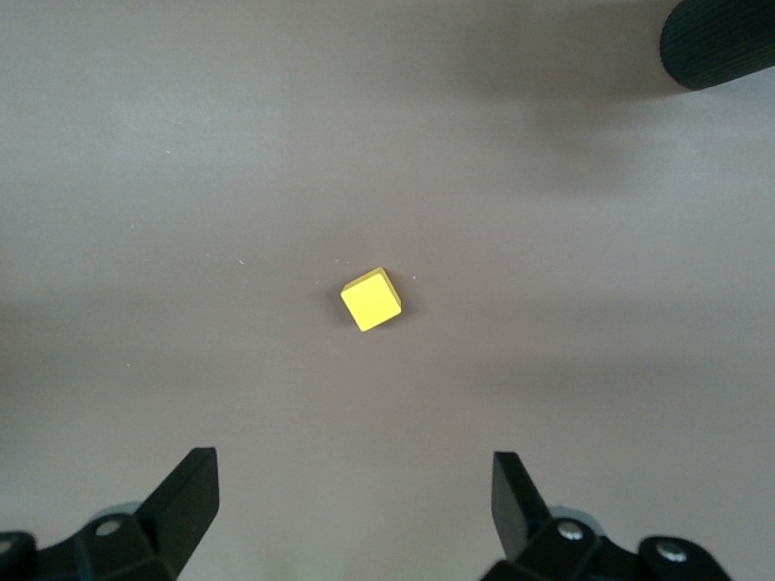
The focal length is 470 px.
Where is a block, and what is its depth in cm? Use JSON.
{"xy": [369, 299], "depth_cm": 49.8}
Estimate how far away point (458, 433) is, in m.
0.584
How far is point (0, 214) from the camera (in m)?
0.536
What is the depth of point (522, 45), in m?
0.490
